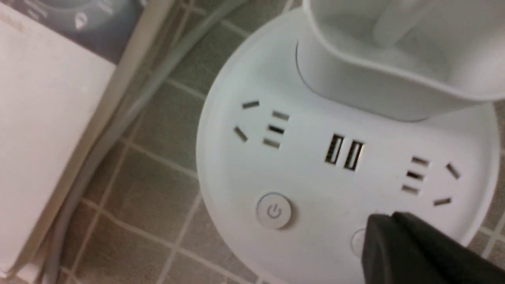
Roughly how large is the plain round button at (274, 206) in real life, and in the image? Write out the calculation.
True span ~ 1.6 cm
Edges: (274, 193), (274, 228)
Apparent span = 228 - 193 = 35 px
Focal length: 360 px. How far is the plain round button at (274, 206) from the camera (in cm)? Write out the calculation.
Distance from the camera = focal length * true span / apparent span = 360 * 1.6 / 35 = 16.5 cm
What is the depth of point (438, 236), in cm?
8.6
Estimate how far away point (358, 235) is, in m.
0.156
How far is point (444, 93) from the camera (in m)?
0.105
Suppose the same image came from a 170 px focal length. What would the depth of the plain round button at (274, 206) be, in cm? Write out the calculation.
Distance from the camera = focal length * true span / apparent span = 170 * 1.6 / 35 = 7.8 cm
